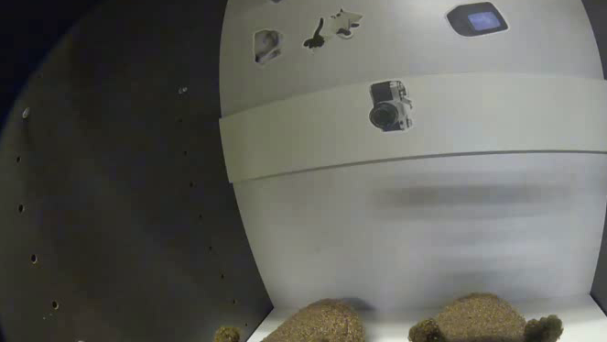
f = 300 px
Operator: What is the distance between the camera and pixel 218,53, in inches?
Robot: 11.2 inches.
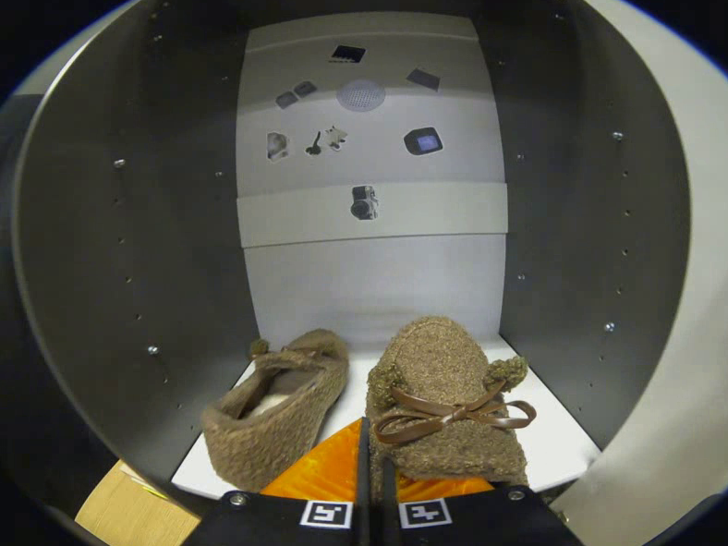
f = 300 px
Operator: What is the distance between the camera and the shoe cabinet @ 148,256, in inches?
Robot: 7.6 inches.
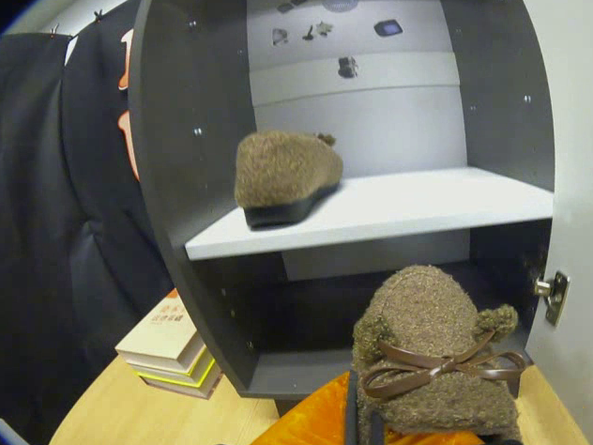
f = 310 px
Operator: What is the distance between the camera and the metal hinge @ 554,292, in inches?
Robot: 7.5 inches.
